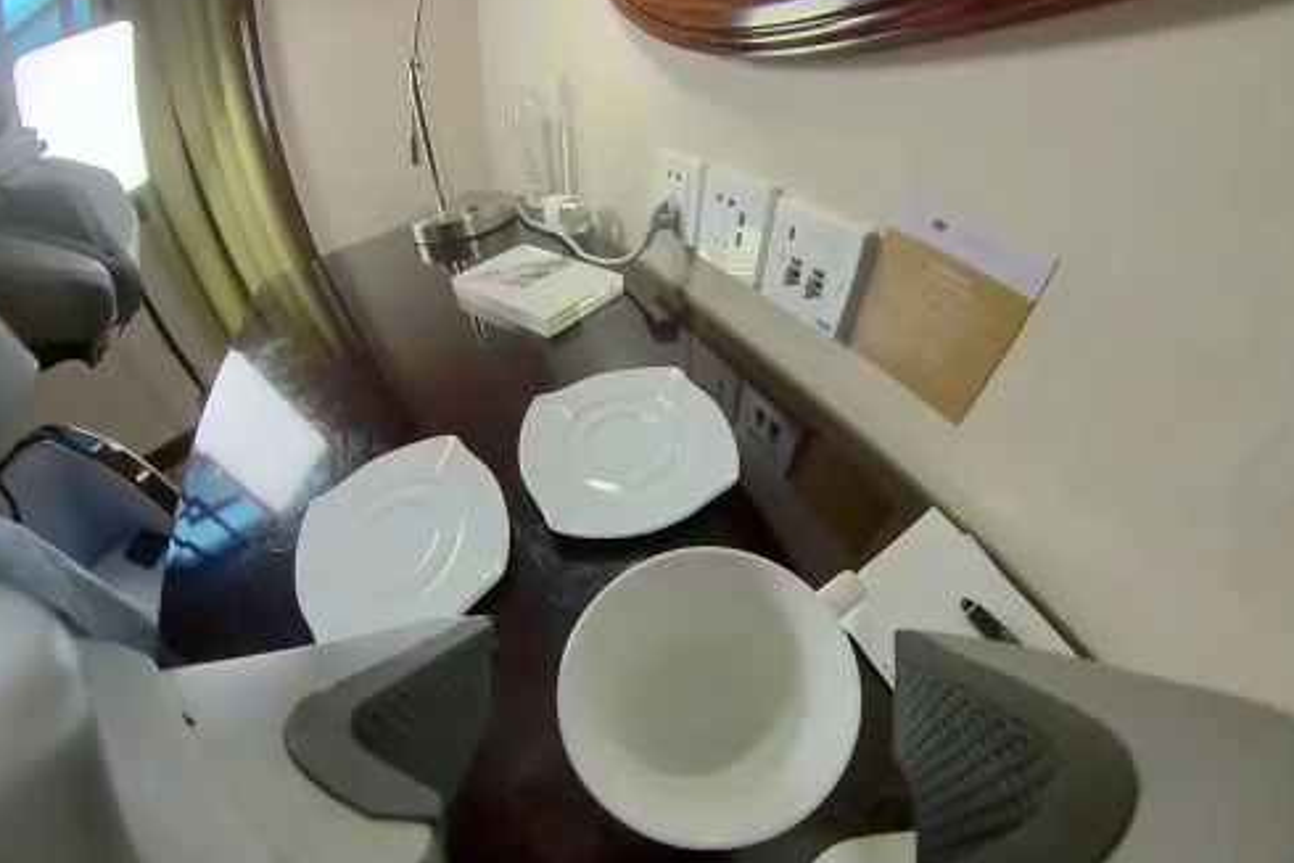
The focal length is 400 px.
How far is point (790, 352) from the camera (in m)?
0.340
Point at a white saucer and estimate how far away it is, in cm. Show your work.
Pixel: (627, 452)
Opposite edges: (529, 486), (727, 420)
Span in pixels = √((727 - 529)² + (486 - 420)²) = 209 px
Actual span ≈ 13.8 cm
Depth = focal length × actual span / span in pixels = 400 × 13.8 / 209 = 26.4 cm
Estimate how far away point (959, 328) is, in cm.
21.0
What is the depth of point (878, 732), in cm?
15.8
